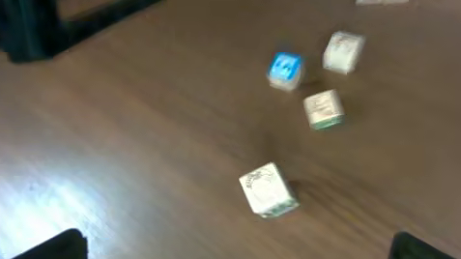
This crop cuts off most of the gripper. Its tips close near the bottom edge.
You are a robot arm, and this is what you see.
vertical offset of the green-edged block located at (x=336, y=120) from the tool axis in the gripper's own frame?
2.3 in down

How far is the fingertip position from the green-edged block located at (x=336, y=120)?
10.8 in

